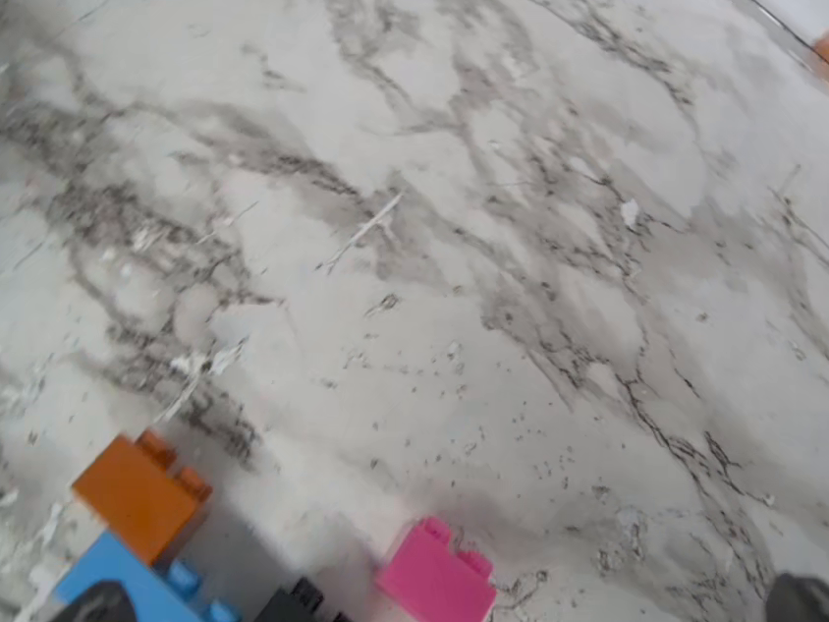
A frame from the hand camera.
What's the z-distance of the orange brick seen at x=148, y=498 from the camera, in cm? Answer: 19 centimetres.
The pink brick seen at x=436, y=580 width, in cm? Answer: 3 centimetres.
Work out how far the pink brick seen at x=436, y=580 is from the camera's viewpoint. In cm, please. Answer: 20 centimetres.
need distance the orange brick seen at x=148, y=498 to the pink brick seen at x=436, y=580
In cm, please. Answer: 9 centimetres.
